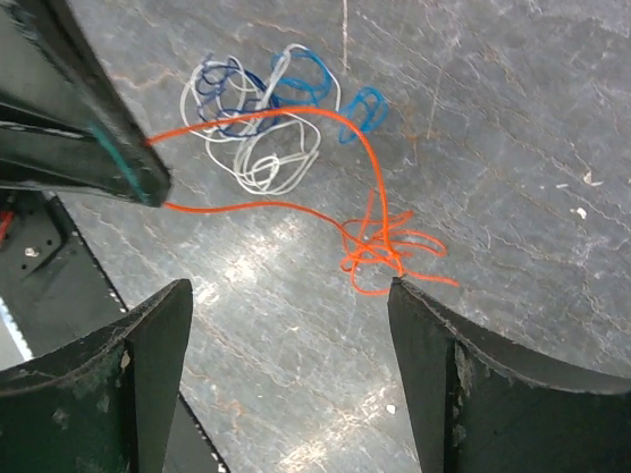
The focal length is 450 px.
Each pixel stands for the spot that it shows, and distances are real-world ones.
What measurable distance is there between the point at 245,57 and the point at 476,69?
0.643ft

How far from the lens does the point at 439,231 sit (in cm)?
34.8

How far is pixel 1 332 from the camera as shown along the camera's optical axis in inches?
17.57

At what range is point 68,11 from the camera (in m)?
0.142

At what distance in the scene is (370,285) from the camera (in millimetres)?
359

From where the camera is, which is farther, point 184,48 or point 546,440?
point 184,48

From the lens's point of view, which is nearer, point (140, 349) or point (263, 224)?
point (140, 349)

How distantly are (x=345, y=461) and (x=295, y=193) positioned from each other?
0.223m

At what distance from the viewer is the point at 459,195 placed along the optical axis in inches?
13.62

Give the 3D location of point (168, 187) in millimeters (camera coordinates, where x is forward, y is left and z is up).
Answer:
(174, 58, 19)

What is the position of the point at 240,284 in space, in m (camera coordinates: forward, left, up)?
(0.387, 0.066, -0.042)

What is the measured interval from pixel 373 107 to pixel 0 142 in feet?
0.915

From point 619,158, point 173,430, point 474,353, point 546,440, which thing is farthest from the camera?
point 173,430

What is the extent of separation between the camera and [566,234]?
32.7 cm

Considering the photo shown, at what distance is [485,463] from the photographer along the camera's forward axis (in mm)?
78

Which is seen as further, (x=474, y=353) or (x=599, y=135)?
(x=599, y=135)

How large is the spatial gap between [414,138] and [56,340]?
1.282 feet

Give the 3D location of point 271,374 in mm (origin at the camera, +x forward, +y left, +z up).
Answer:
(376, 37, -118)

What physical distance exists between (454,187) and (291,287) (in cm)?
15.4

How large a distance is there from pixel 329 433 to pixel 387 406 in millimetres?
54

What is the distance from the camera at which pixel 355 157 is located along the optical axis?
367 millimetres

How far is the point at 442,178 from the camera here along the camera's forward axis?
1.147ft

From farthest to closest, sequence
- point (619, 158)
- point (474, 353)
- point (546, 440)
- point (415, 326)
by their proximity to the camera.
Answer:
point (619, 158), point (415, 326), point (474, 353), point (546, 440)
